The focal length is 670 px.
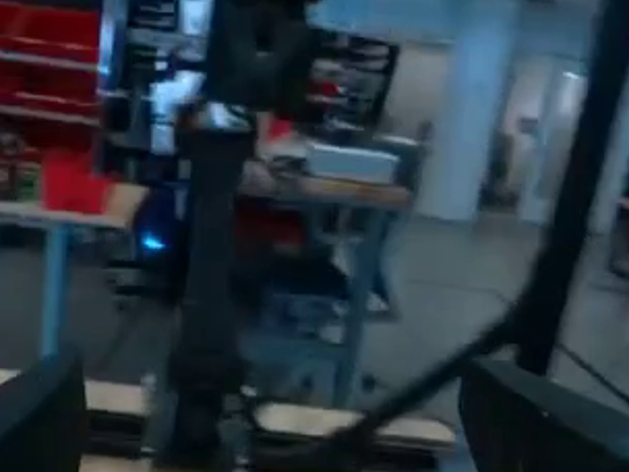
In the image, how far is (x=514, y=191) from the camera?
5.37 m

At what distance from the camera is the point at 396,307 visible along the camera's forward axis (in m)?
2.97

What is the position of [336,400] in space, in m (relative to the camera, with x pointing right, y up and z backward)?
(0.079, -0.656, -2.666)

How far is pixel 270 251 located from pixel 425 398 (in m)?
2.41

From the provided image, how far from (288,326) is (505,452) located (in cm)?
280.3

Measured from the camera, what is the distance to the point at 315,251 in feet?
10.82

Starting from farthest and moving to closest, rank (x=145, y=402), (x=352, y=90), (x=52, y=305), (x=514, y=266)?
(x=514, y=266) → (x=52, y=305) → (x=145, y=402) → (x=352, y=90)

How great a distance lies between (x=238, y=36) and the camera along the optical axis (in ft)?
1.40

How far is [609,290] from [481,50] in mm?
2047

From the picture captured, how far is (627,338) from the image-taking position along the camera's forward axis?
4384 millimetres

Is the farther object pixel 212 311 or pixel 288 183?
pixel 288 183

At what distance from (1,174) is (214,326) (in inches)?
77.42

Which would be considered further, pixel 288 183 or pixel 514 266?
pixel 514 266

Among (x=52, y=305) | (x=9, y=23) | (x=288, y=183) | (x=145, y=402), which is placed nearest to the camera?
(x=145, y=402)

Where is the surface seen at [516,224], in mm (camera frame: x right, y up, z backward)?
(1552, 79, -5503)

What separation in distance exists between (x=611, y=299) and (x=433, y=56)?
222.0 cm

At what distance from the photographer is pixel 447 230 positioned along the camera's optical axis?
5372 millimetres

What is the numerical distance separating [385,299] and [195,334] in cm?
216.7

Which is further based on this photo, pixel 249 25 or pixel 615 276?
pixel 615 276

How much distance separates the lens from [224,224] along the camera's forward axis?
698mm

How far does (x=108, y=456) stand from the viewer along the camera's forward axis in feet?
2.44

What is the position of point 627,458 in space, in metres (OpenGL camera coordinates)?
(0.033, -0.024, -0.075)

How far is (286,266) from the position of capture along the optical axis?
10.177 ft
